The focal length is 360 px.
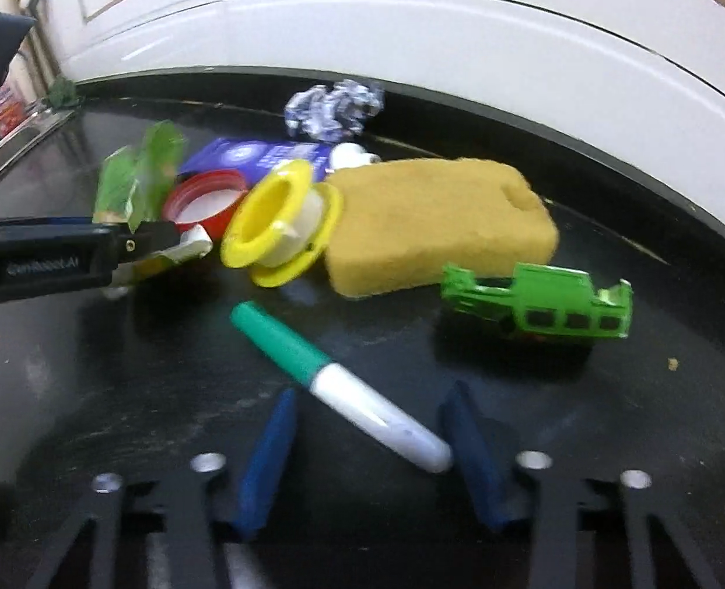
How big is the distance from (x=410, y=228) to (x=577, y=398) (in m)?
0.10

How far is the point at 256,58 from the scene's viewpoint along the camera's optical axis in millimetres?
263

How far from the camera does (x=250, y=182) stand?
199mm

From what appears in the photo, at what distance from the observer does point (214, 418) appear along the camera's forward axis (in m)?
0.12

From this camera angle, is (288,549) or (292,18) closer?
(288,549)

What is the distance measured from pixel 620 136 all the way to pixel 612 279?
85 millimetres

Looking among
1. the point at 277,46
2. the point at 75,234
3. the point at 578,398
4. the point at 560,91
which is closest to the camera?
the point at 75,234

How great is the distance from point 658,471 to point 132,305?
26.0 cm

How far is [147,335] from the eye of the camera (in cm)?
14.8

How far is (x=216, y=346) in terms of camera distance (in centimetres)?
14.4

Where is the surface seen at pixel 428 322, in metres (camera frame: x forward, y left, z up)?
(0.147, -0.028, -0.011)

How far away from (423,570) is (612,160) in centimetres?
22.1

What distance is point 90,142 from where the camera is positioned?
0.31 meters

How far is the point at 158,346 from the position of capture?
144mm

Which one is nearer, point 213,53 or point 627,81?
point 627,81

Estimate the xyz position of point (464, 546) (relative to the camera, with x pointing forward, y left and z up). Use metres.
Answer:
(0.093, -0.033, -0.083)

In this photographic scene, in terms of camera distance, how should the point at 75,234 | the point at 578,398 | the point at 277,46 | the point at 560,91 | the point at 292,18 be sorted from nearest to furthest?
1. the point at 75,234
2. the point at 578,398
3. the point at 560,91
4. the point at 292,18
5. the point at 277,46

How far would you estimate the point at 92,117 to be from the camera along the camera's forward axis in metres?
0.38

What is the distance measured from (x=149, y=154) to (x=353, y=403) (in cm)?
17.1

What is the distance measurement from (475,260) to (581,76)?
133 mm

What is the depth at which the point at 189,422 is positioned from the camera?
0.12 meters

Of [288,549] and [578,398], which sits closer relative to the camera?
[288,549]

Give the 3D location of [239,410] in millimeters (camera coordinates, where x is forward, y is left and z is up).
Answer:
(126, 47, -44)
